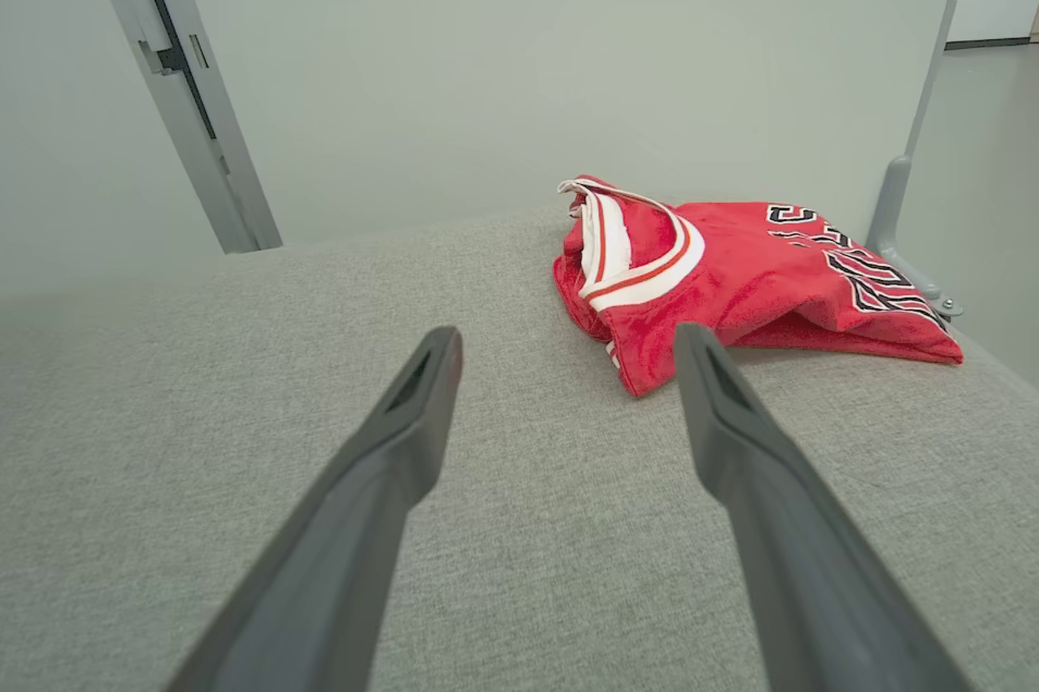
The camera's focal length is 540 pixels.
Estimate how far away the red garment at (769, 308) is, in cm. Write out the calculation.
Actual size ≈ 21.4 cm
Opposite edges: (555, 277), (949, 335)
Size in pixels = √((949 − 555)² + (335 − 277)²) = 398 px
Depth = focal length × actual size ÷ size in pixels = 540 × 21.4 ÷ 398 = 29.0 cm
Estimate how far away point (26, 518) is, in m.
0.210
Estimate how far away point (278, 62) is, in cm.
60.5
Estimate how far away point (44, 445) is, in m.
0.243
